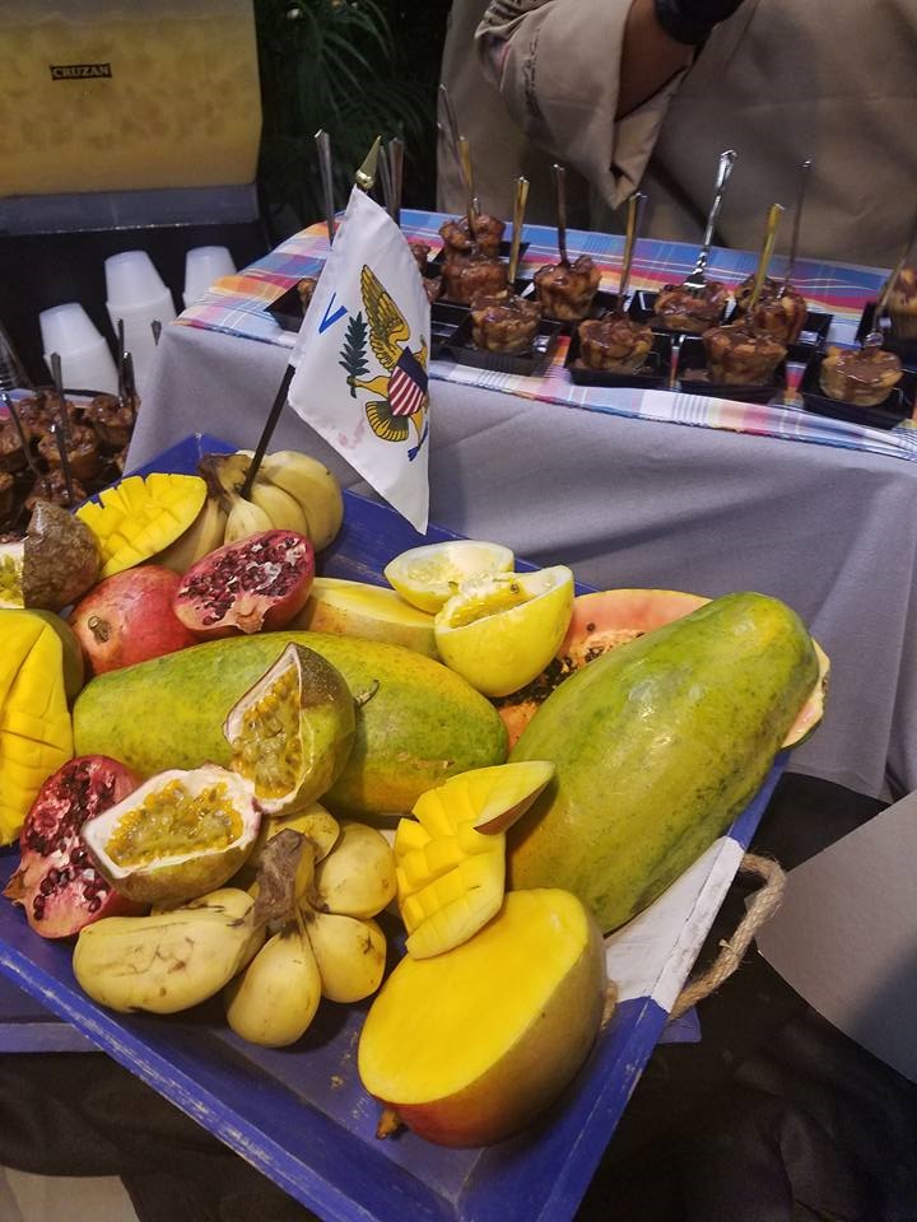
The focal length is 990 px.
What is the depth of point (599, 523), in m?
0.871
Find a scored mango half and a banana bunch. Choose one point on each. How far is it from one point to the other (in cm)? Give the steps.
Scored mango half: at (460, 852), depth ≈ 53.5 cm
Banana bunch: at (320, 942), depth ≈ 53.3 cm
Gap in the image plane ≈ 9.0 cm
Depth gap = 53.5 - 53.3 = 0.2 cm
Straight-line distance = sqrt(gap in the image plane^2 + depth gap^2) = sqrt(9.0^2 + 0.2^2) = 9.0 cm
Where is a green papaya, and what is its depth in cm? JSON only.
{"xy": [218, 674], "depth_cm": 60.6}
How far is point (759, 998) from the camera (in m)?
0.772
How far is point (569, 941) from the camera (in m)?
0.490
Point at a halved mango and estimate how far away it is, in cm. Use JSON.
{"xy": [488, 1022], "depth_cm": 47.9}
